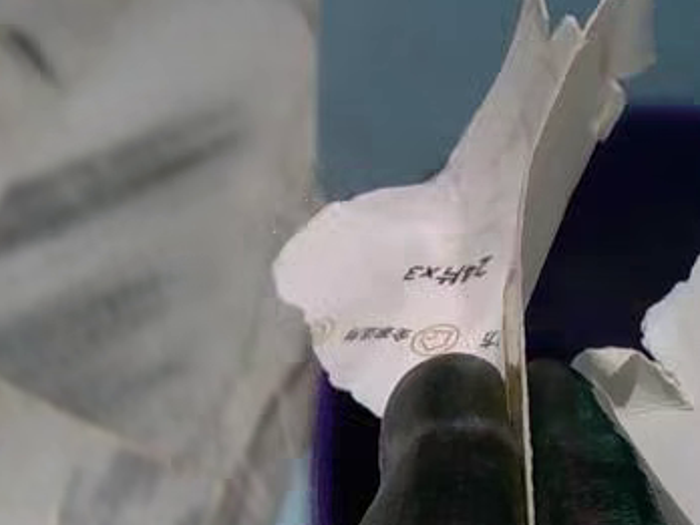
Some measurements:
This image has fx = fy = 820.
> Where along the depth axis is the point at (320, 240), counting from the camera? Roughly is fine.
7 inches from the camera.
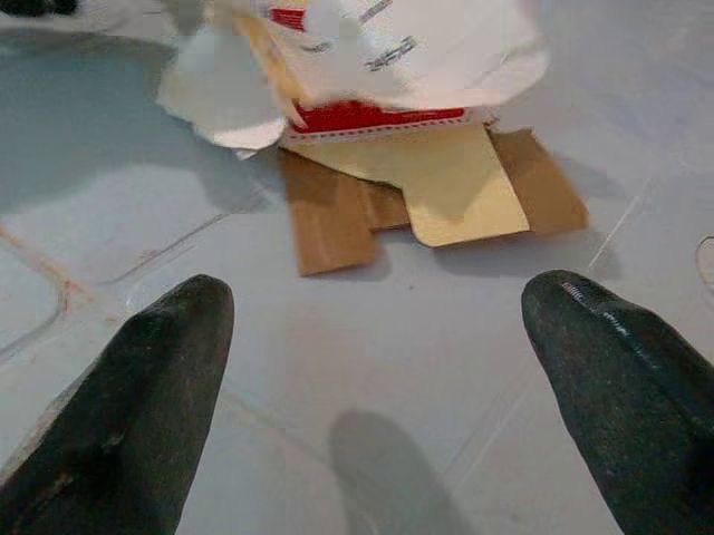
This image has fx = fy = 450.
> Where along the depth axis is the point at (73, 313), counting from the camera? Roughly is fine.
5 inches from the camera.
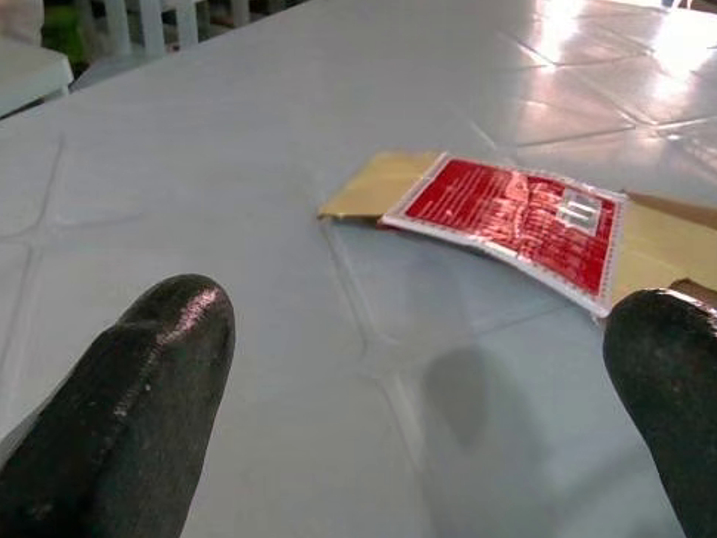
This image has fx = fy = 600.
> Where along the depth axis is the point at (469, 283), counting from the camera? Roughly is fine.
9 inches from the camera.
